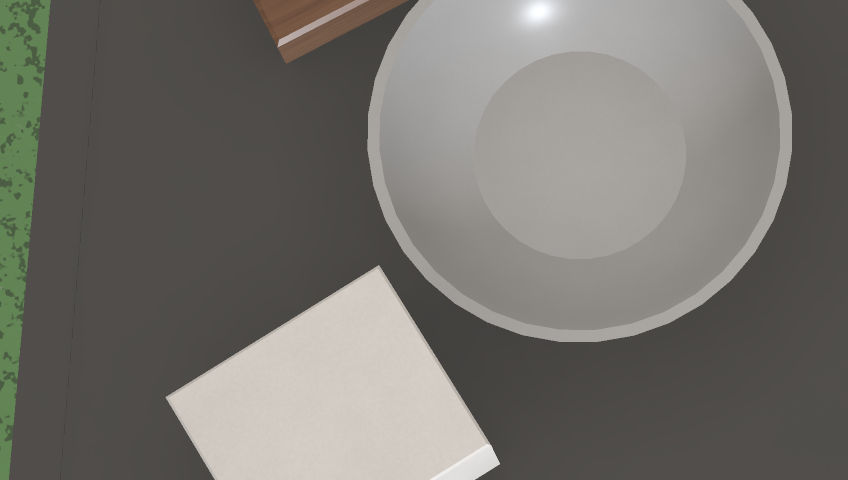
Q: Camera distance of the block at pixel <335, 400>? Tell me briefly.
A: Maybe 595 mm.
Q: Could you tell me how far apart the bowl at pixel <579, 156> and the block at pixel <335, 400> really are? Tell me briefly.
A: Close to 104 mm.
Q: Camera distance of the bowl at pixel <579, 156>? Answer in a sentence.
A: I'd estimate 655 mm.
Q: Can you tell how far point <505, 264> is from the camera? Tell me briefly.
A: Roughly 645 mm.
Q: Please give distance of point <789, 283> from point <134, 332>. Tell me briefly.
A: Somewhere around 171 mm.
